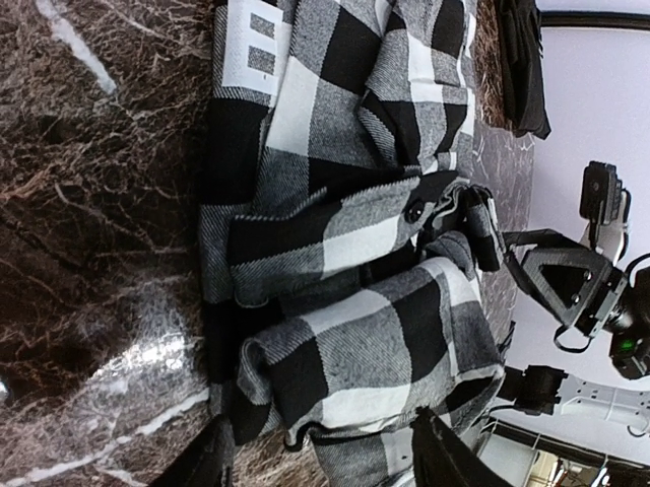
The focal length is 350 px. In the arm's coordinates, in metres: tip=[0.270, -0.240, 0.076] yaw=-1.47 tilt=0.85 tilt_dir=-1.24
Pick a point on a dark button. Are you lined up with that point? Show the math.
Dark button: at (416, 208)
Spot straight below the gripper: (255, 385)
Error right in the image ~ 0.083 m
Error up in the image ~ 0.053 m
Image right, in the arm's axes = (cos(yaw), sin(yaw)) = (cos(-1.47), sin(-1.47)) = (0.101, -0.995)
Image up, in the arm's axes = (-sin(yaw), cos(yaw)) = (0.995, 0.101)
Move = error right * image right + error up * image up = 0.083 * (0.101, -0.995) + 0.053 * (0.995, 0.101) = (0.061, -0.077) m
New position = tip + move = (0.270, -0.240) + (0.061, -0.077) = (0.331, -0.317) m
Length of the move = sqrt(0.061**2 + (-0.077)**2) = 0.098 m
Lined up (within 0.02 m)? 0.098 >= 0.02, so no
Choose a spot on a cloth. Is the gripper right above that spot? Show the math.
Cloth: at (332, 193)
Spot straight below the gripper: (255, 385)
Error right in the image ~ 0.036 m
Error up in the image ~ 0.063 m
Image right, in the arm's axes = (cos(yaw), sin(yaw)) = (cos(-1.47), sin(-1.47)) = (0.101, -0.995)
Image up, in the arm's axes = (-sin(yaw), cos(yaw)) = (0.995, 0.101)
Move = error right * image right + error up * image up = 0.036 * (0.101, -0.995) + 0.063 * (0.995, 0.101) = (0.066, -0.029) m
New position = tip + move = (0.270, -0.240) + (0.066, -0.029) = (0.336, -0.269) m
Length of the move = sqrt(0.066**2 + (-0.029)**2) = 0.072 m
Lined up (within 0.02 m)? 0.072 >= 0.02, so no
